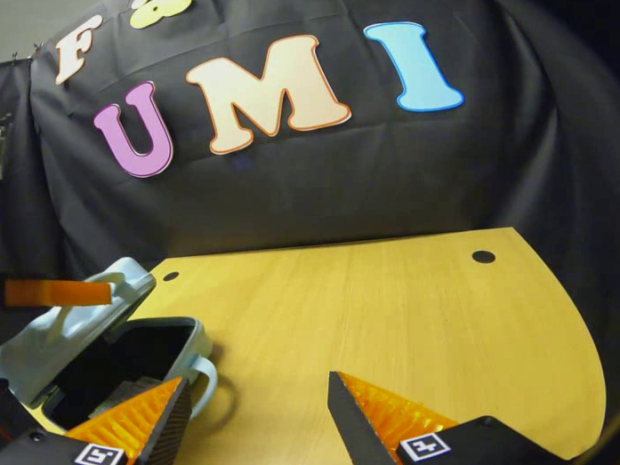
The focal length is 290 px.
distance from the spot at (382,356) to the wooden table at (396,323)?
A. 16 centimetres
B. 8 centimetres
Answer: B
Of the wooden table at (396,323) and the spot at (159,283), which is a longer way from the camera?
A. the spot at (159,283)
B. the wooden table at (396,323)
Answer: A
The spot at (382,356) and the spot at (261,235): which of them is farther from the lens?
A. the spot at (382,356)
B. the spot at (261,235)
Answer: B
Calculate the distance from the spot at (159,283) to the spot at (376,227).
A. 66 centimetres
B. 97 centimetres
Answer: A
How much is the distance from the spot at (261,235) to the spot at (429,340)?
A. 259 centimetres
B. 56 centimetres
C. 121 centimetres
D. 26 centimetres
Answer: B
Estimate how far the spot at (345,345) lies from the spot at (221,264) in the physical scene.
A. 51 centimetres
B. 35 centimetres
Answer: A
